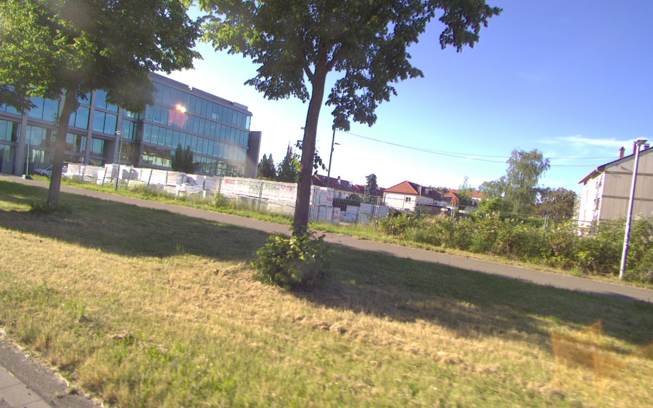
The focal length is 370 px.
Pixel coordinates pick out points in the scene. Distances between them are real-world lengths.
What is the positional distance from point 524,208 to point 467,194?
20001mm

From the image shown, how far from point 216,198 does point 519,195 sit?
40.9 metres

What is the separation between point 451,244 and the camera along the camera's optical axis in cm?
1545

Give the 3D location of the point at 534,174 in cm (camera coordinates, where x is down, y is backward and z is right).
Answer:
(-382, -4999, 2784)

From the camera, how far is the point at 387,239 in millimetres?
16001

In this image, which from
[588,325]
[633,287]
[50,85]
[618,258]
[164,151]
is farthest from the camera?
[164,151]

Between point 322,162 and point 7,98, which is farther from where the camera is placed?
point 7,98

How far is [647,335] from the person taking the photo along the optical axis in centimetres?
605

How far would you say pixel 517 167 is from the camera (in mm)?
48839

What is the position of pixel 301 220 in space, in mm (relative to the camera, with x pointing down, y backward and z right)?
(301, -6904, -458)

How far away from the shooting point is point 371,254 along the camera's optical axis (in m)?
11.6

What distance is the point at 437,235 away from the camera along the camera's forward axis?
627 inches

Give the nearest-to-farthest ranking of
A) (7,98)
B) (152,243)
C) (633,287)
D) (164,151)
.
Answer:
(152,243) < (633,287) < (7,98) < (164,151)

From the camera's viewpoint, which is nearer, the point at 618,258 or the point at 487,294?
the point at 487,294

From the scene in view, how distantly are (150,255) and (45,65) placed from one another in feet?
22.7

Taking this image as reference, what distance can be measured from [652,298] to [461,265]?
490 cm

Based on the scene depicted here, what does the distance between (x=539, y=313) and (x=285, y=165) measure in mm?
36380

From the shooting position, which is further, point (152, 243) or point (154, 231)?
point (154, 231)

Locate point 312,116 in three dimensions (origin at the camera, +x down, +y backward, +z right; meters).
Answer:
(-1.58, -6.96, -0.27)

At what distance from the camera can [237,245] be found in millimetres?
10537

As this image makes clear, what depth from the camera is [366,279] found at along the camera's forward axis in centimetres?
811

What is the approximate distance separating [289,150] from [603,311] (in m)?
36.2

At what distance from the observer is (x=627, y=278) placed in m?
12.2
